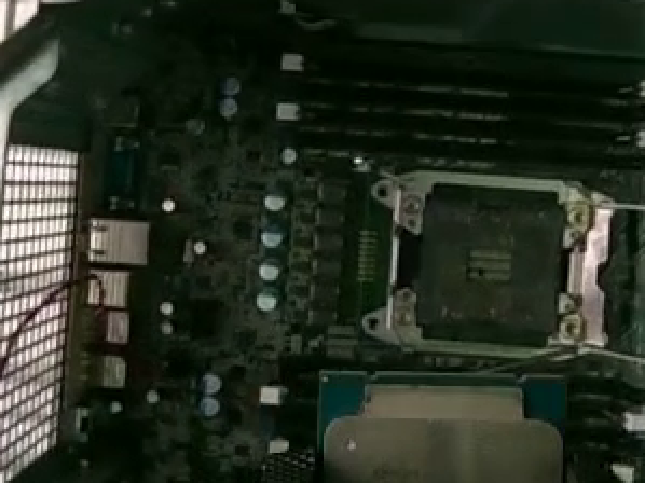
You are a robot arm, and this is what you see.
Where in the image can you see the bare socket? It may not be in the frame, in which case answer "can't see it".
(479, 259)

